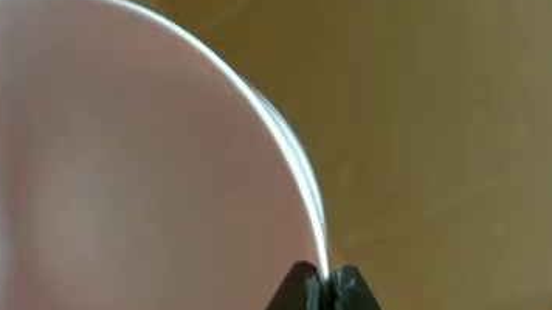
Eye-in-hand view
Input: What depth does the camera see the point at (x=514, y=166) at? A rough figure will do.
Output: 0.64 m
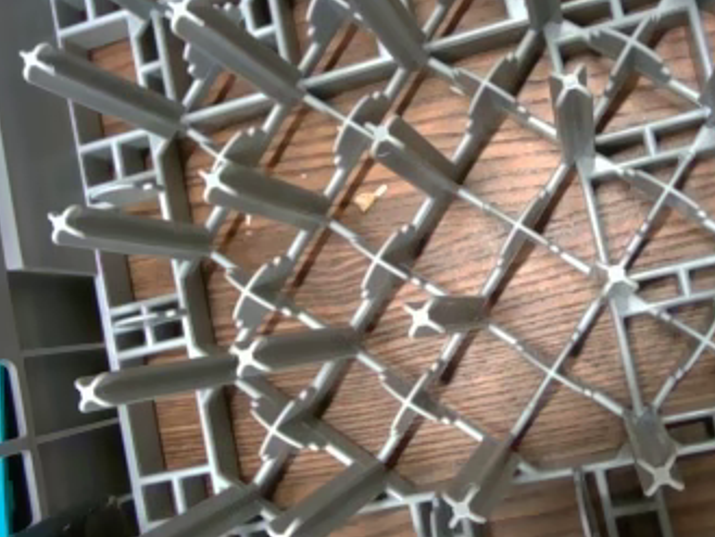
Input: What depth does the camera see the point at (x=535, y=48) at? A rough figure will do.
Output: 0.27 m
